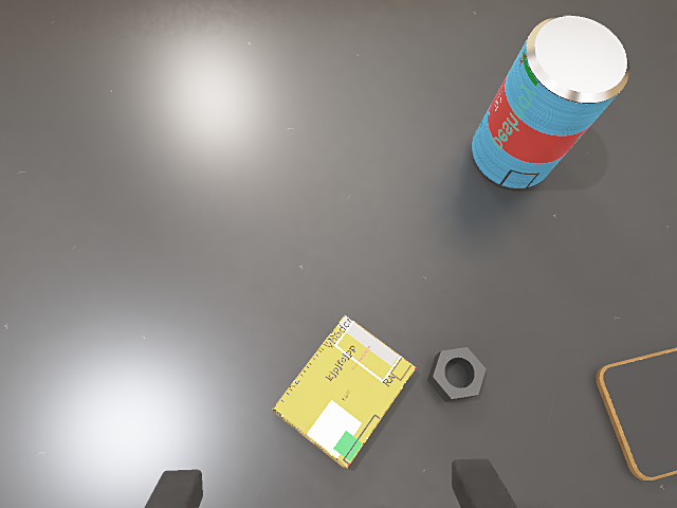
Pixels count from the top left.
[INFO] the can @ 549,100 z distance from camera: 358 millimeters.
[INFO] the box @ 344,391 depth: 375 millimeters.
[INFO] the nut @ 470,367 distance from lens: 397 millimeters.
